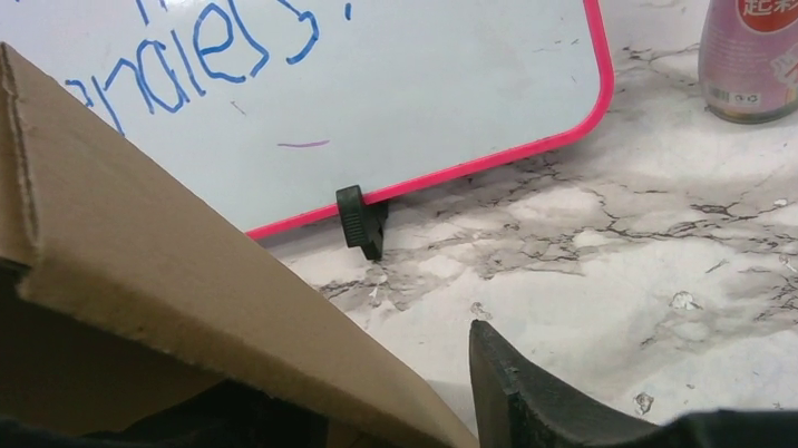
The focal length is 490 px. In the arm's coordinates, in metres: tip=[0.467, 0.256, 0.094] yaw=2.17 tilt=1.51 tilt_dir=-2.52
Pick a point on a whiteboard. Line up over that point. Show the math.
Whiteboard: at (289, 99)
Where the gripper would land: (475, 410)
Offset right in the image ≈ -0.063 m
Offset up in the image ≈ 0.147 m
Image right, in the arm's axes = (cos(yaw), sin(yaw)) = (cos(2.17), sin(2.17)) = (-0.564, 0.826)
Image up, in the arm's axes = (-sin(yaw), cos(yaw)) = (-0.826, -0.564)
Move = offset right × image right + offset up × image up = -0.063 × (-0.564, 0.826) + 0.147 × (-0.826, -0.564) = (-0.086, -0.135) m
New position = tip + move = (0.467, 0.256) + (-0.086, -0.135) = (0.381, 0.121) m
Length of the move = √((-0.086)² + (-0.135)²) = 0.160 m
Lined up before the move (within 0.02 m)? 0.160 ≥ 0.02, so no
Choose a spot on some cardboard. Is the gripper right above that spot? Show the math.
Cardboard: at (118, 303)
Where the gripper would land: (475, 410)
Offset right in the image ≈ 0.014 m (measured parallel to the ground, though from here the point appears left of the landing spot)
Offset up in the image ≈ -0.048 m (measured parallel to the ground, though from here the point appears above the landing spot)
Image right, in the arm's axes = (cos(yaw), sin(yaw)) = (cos(2.17), sin(2.17)) = (-0.564, 0.826)
Image up, in the arm's axes = (-sin(yaw), cos(yaw)) = (-0.826, -0.564)
Move = offset right × image right + offset up × image up = 0.014 × (-0.564, 0.826) + (-0.048) × (-0.826, -0.564) = (0.032, 0.039) m
New position = tip + move = (0.467, 0.256) + (0.032, 0.039) = (0.499, 0.295) m
Length of the move = √(0.032² + 0.039²) = 0.050 m
Lined up (within 0.02 m)? 0.050 ≥ 0.02, so no
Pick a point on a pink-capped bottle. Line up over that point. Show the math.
Pink-capped bottle: at (768, 38)
Where the gripper would land: (475, 410)
Offset right in the image ≈ 0.144 m
Offset up in the image ≈ 0.110 m
Image right, in the arm's axes = (cos(yaw), sin(yaw)) = (cos(2.17), sin(2.17)) = (-0.564, 0.826)
Image up, in the arm's axes = (-sin(yaw), cos(yaw)) = (-0.826, -0.564)
Move = offset right × image right + offset up × image up = 0.144 × (-0.564, 0.826) + 0.110 × (-0.826, -0.564) = (-0.172, 0.057) m
New position = tip + move = (0.467, 0.256) + (-0.172, 0.057) = (0.295, 0.313) m
Length of the move = √((-0.172)² + 0.057²) = 0.181 m
Lined up before the move (within 0.02 m)? 0.181 ≥ 0.02, so no
